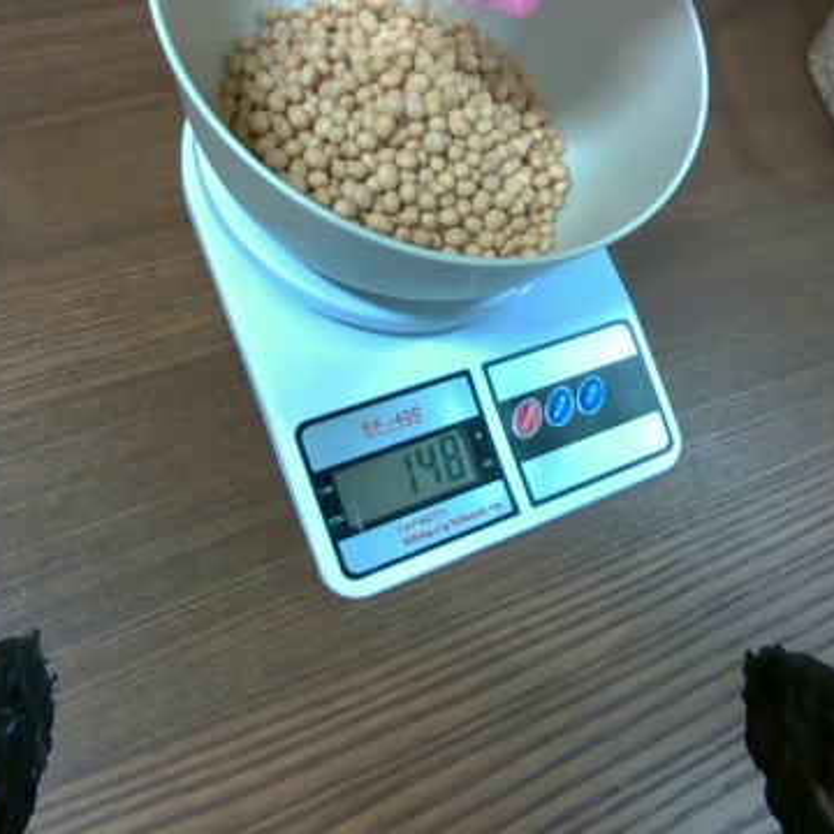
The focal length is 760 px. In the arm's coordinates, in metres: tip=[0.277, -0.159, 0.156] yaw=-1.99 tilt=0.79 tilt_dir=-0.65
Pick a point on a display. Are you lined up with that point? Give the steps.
Display: pixel (427, 466)
Going straight down, the gripper lands at: (294, 667)
Offset right in the image ≈ 0.040 m
Offset up in the image ≈ 0.067 m
Image right, in the arm's axes = (cos(yaw), sin(yaw)) = (cos(-1.99), sin(-1.99)) = (-0.407, -0.913)
Image up, in the arm's axes = (-sin(yaw), cos(yaw)) = (0.913, -0.407)
Move = offset right * image right + offset up * image up = 0.040 * (-0.407, -0.913) + 0.067 * (0.913, -0.407) = (0.045, -0.064) m
Target = tip + move = (0.277, -0.159) + (0.045, -0.064) = (0.322, -0.223) m
Distance to move = sqrt(0.045^2 + (-0.064)^2) = 0.078 m
Lined up (within 0.02 m)? 0.078 >= 0.02, so no
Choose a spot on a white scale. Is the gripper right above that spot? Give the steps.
White scale: pixel (469, 415)
Going straight down, the gripper lands at: (294, 667)
Offset right in the image ≈ 0.055 m
Offset up in the image ≈ 0.087 m
Image right, in the arm's axes = (cos(yaw), sin(yaw)) = (cos(-1.99), sin(-1.99)) = (-0.407, -0.913)
Image up, in the arm's axes = (-sin(yaw), cos(yaw)) = (0.913, -0.407)
Move = offset right * image right + offset up * image up = 0.055 * (-0.407, -0.913) + 0.087 * (0.913, -0.407) = (0.057, -0.086) m
Target = tip + move = (0.277, -0.159) + (0.057, -0.086) = (0.334, -0.245) m
Distance to move = sqrt(0.057^2 + (-0.086)^2) = 0.103 m
Lined up (within 0.02 m)? 0.103 >= 0.02, so no
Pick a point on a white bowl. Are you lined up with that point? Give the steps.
White bowl: pixel (612, 56)
Going straight down, the gripper lands at: (294, 667)
Offset right in the image ≈ 0.092 m
Offset up in the image ≈ 0.206 m
Image right, in the arm's axes = (cos(yaw), sin(yaw)) = (cos(-1.99), sin(-1.99)) = (-0.407, -0.913)
Image up, in the arm's axes = (-sin(yaw), cos(yaw)) = (0.913, -0.407)
Move = offset right * image right + offset up * image up = 0.092 * (-0.407, -0.913) + 0.206 * (0.913, -0.407) = (0.151, -0.168) m
Target = tip + move = (0.277, -0.159) + (0.151, -0.168) = (0.428, -0.327) m
Distance to move = sqrt(0.151^2 + (-0.168)^2) = 0.226 m
Lined up (within 0.02 m)? 0.226 >= 0.02, so no
